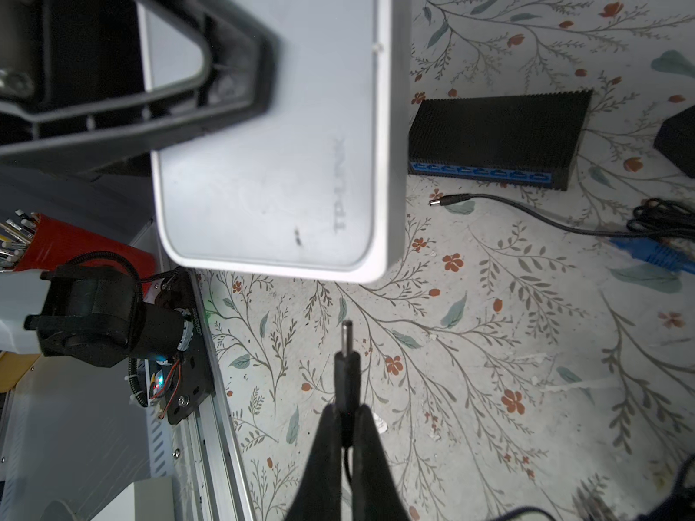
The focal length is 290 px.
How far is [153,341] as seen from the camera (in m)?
0.354

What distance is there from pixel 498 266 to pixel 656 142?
13.0cm

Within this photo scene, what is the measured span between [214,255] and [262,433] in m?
0.268

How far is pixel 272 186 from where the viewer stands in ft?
0.239

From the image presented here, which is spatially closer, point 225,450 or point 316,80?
point 316,80

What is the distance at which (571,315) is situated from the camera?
0.199 m

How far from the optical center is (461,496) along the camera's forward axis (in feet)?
0.646

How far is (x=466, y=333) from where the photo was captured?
0.229 metres

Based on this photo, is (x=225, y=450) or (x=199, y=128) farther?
(x=225, y=450)

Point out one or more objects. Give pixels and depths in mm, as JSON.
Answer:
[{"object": "black switch", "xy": [501, 126], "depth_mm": 243}, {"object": "black barrel plug", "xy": [347, 361], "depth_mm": 93}]

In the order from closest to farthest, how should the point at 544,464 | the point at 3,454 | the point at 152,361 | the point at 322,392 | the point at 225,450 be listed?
1. the point at 544,464
2. the point at 322,392
3. the point at 225,450
4. the point at 152,361
5. the point at 3,454

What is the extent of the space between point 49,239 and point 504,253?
0.547 metres

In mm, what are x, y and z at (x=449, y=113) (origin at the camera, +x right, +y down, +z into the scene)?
(97, -131, 274)

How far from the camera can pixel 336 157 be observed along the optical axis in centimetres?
6.6

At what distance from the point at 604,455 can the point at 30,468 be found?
77.7 centimetres

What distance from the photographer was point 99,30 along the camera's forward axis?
0.274 ft

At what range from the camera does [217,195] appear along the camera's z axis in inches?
3.10

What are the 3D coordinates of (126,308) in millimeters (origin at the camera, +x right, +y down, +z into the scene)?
(-232, 47, 309)
